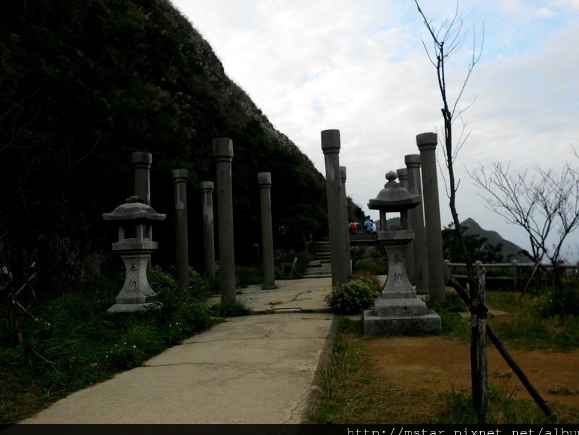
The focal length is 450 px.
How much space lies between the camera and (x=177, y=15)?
30.9m

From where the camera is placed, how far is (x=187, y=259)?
40.7 feet

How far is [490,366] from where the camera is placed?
461cm

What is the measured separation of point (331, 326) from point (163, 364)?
293 cm

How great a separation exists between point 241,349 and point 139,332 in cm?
142

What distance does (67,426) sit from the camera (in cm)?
334

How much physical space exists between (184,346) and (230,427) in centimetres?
330

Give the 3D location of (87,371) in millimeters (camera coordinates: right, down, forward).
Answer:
(-2100, 1604, 4724)

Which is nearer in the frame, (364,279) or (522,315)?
(522,315)

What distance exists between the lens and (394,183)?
7156 mm

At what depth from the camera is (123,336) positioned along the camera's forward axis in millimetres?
5888

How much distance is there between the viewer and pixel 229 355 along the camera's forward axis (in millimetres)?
5428

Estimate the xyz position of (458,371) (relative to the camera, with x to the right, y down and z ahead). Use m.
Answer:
(1.66, 1.51, 4.42)

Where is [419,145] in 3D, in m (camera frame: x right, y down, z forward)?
(2.61, -1.43, 9.04)

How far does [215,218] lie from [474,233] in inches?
432

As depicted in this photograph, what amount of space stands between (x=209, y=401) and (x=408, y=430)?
1623mm

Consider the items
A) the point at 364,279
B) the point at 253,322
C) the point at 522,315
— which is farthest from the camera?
the point at 364,279

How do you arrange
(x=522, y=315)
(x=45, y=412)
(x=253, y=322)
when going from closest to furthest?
(x=45, y=412) → (x=522, y=315) → (x=253, y=322)

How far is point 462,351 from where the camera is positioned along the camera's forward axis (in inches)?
210

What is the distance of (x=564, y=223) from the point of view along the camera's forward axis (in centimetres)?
757

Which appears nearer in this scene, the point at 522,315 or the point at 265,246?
the point at 522,315

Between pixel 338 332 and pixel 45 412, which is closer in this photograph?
pixel 45 412

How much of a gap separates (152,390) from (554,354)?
439cm
